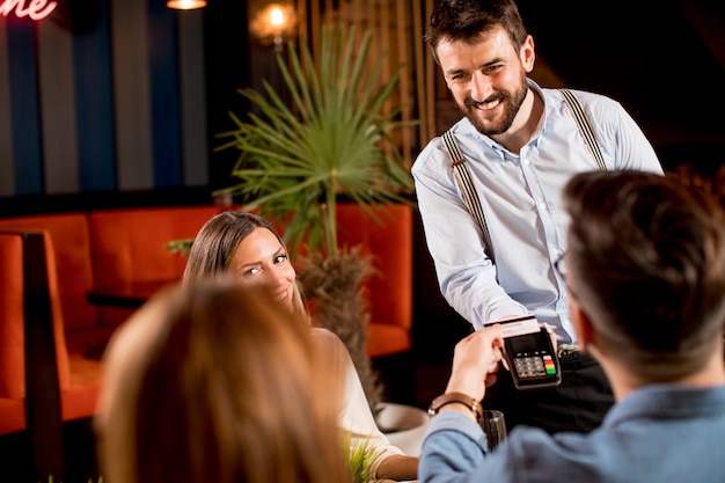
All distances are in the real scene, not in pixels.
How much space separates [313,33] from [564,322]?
4232 millimetres

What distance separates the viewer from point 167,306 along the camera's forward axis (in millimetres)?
929

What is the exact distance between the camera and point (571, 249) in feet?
3.63

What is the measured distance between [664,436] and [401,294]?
153 inches

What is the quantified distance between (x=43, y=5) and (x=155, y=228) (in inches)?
49.1

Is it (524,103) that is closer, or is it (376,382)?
(524,103)

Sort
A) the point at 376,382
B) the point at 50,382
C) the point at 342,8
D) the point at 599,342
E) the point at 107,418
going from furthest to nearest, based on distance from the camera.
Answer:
the point at 342,8, the point at 376,382, the point at 50,382, the point at 599,342, the point at 107,418

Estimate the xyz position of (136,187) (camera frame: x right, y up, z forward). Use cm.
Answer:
(-131, 32, 578)

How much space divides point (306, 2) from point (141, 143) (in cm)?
132

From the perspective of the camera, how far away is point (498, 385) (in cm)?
223

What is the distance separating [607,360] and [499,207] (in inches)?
44.0

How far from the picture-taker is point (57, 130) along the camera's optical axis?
5.46 m

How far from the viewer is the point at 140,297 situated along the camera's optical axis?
4199 millimetres

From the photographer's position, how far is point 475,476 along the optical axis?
1112 millimetres

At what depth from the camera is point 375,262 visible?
5.00 meters

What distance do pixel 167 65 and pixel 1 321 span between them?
8.37ft

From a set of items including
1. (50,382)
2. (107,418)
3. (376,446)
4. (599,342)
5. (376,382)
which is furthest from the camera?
(376,382)

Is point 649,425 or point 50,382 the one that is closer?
point 649,425

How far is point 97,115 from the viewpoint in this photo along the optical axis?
5613mm

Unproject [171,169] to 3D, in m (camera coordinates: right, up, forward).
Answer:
(-1.13, 0.43, 5.93)

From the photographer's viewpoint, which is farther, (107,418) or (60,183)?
(60,183)

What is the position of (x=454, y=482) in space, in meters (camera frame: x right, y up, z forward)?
(0.11, -0.28, 1.16)

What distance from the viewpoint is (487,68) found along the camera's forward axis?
6.93 feet
